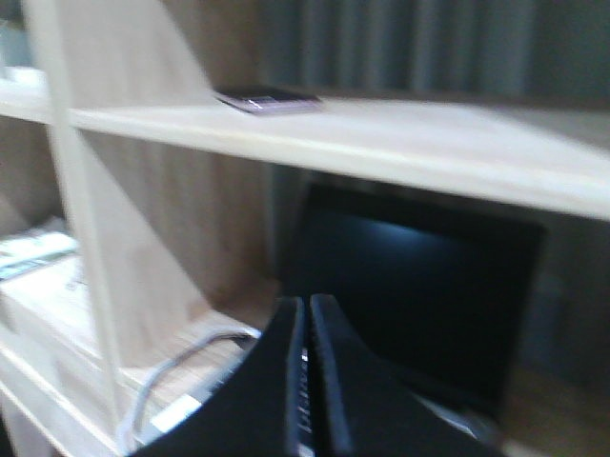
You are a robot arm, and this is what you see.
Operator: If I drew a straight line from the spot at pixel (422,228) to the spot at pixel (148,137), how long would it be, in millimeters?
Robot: It comes to 326 millimeters.
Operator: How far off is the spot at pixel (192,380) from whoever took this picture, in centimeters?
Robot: Maybe 59 centimeters.
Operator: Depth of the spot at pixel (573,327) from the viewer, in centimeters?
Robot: 61 centimeters, roughly.
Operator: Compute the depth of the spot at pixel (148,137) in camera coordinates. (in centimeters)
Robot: The depth is 42 centimeters.
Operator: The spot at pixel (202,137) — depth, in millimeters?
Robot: I'd say 384 millimeters.
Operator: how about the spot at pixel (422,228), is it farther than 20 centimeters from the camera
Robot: Yes
